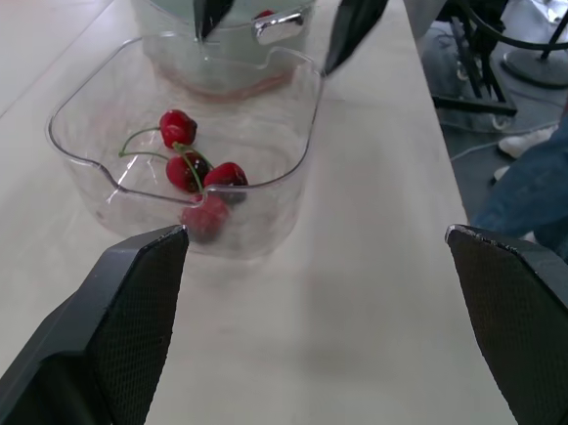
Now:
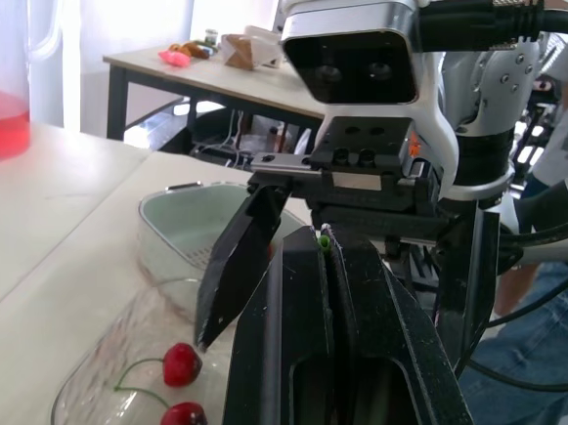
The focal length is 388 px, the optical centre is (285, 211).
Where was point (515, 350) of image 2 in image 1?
out of view
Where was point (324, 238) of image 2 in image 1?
on the gripper
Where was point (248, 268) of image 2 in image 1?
out of view
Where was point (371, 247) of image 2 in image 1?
on the gripper
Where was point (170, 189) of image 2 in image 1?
out of view
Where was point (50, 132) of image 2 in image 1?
out of view
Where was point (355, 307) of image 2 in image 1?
on the gripper
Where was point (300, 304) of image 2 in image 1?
on the gripper
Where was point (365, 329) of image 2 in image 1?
on the gripper
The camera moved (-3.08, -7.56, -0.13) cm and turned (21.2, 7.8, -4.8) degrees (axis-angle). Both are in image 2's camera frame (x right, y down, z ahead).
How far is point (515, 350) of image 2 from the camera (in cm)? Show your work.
Match in image 1: out of view, so can't triangulate
Depth by eye ≈ 80.8 cm
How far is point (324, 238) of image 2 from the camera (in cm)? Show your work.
Match in image 1: it moves with the camera, so can't triangulate
Depth by eye ≈ 8.5 cm
